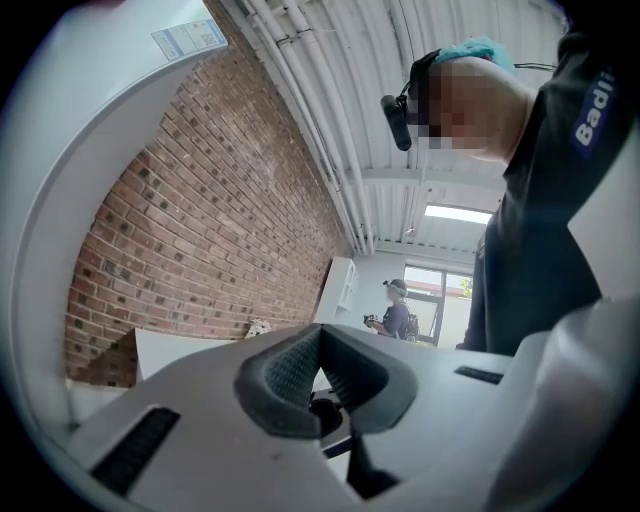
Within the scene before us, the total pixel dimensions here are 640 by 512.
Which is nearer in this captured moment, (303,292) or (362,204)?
(303,292)

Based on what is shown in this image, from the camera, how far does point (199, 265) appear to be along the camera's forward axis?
666mm

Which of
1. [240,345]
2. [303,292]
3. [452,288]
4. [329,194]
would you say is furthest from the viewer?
[452,288]

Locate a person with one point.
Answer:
[395, 311]

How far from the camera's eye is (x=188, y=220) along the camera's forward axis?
1.922 feet

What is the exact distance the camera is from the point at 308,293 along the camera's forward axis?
188.2cm

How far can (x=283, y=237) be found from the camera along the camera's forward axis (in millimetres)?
1292

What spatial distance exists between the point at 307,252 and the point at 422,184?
1.658 metres

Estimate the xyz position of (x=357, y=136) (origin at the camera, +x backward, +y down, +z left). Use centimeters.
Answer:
(-152.7, -139.4, -43.5)

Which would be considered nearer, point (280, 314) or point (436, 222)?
point (280, 314)

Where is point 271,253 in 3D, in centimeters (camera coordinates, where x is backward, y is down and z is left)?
(-117.8, 0.8, 39.8)

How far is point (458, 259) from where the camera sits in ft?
9.158

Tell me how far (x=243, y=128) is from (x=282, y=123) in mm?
446

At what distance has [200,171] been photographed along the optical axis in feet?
1.921

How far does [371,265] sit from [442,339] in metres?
2.475

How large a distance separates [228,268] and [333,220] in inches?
68.73

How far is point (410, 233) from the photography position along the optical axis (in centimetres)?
293.7

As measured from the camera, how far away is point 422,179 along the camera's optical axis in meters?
1.521
